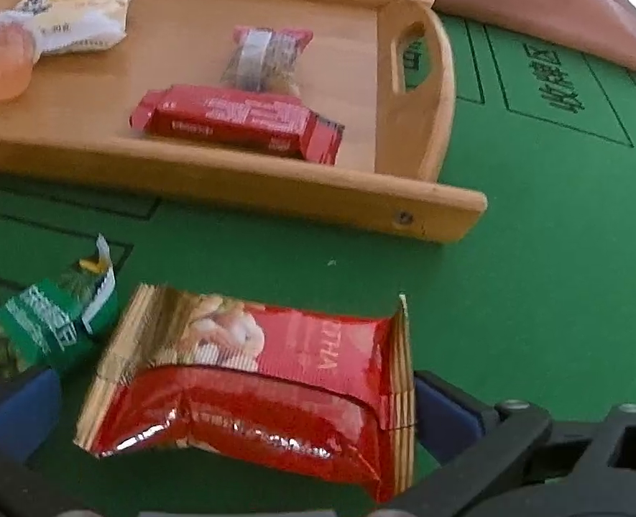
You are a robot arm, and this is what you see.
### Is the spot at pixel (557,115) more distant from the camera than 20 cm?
yep

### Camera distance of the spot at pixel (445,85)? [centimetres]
23.9 cm

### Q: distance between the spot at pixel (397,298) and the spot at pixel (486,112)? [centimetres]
16.6 cm

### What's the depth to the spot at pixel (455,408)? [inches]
4.4 in

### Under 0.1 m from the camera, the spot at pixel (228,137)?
nope

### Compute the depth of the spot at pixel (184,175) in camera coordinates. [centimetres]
20.5 cm

